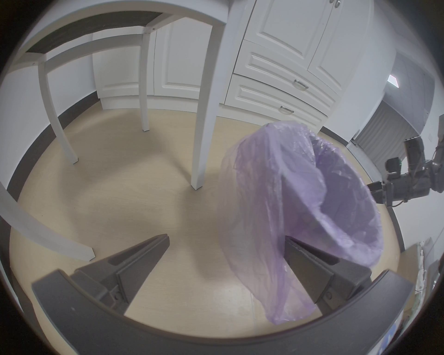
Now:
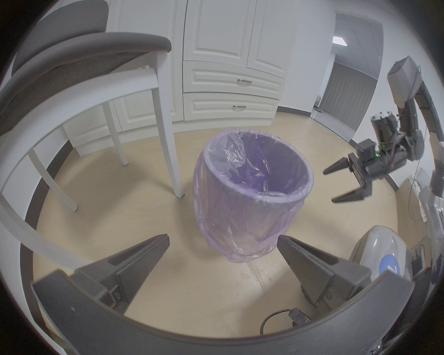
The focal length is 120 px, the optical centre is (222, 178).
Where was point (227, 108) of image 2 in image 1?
[274, 106]
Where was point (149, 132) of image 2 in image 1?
[181, 104]
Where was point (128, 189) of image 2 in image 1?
[138, 159]
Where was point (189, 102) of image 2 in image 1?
[236, 86]
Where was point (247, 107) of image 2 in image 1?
[295, 113]
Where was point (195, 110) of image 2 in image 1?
[240, 97]
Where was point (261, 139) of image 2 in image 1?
[326, 152]
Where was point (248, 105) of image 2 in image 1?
[296, 112]
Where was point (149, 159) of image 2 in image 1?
[173, 132]
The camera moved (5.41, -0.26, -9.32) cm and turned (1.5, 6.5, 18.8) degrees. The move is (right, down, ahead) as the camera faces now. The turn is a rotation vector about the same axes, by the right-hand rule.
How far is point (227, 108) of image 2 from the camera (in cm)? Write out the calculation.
Same point in image 1: (274, 106)
Lens distortion: too large to triangulate
Estimated depth ≈ 76.8 cm
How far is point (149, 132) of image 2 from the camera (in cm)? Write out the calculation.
Same point in image 1: (181, 104)
Lens distortion: too large to triangulate
Estimated depth ≈ 67.5 cm
